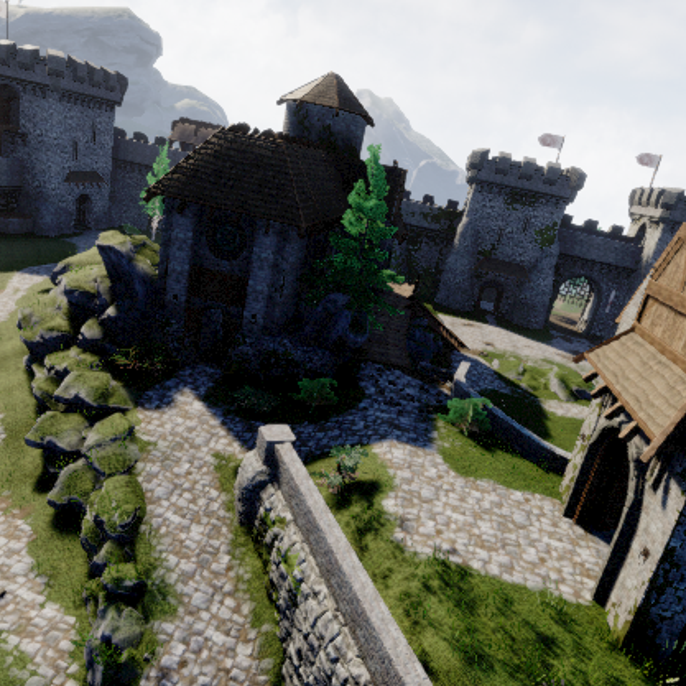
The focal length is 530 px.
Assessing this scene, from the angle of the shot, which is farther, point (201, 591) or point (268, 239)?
point (268, 239)

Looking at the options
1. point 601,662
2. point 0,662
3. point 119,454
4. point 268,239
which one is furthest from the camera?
point 268,239

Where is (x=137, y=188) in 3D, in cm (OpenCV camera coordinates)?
(-2577, -1959, 6626)

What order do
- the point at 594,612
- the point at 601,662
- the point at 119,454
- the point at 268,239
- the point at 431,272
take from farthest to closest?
the point at 431,272
the point at 268,239
the point at 119,454
the point at 594,612
the point at 601,662

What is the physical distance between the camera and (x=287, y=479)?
52.5 feet

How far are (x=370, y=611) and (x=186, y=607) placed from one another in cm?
607

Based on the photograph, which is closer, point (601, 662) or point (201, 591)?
point (601, 662)

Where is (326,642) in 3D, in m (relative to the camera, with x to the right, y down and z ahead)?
(-0.35, 6.73, 12.18)

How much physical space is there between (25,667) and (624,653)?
46.1 ft

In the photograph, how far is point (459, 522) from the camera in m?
14.9

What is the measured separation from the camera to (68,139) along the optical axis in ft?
176

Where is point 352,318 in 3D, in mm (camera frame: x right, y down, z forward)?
(497, -1187, 24311)

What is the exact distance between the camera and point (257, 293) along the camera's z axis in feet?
77.3

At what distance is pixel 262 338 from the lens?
24.2 m

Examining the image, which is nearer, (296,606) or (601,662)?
(601,662)

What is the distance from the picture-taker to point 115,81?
56659mm

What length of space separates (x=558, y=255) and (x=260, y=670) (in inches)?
2177

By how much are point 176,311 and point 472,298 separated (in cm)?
4135

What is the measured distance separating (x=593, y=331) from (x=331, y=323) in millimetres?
47683

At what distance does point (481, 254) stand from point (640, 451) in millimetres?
47530

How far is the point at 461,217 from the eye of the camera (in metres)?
59.4

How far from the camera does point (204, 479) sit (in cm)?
1871

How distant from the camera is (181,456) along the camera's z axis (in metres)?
19.3
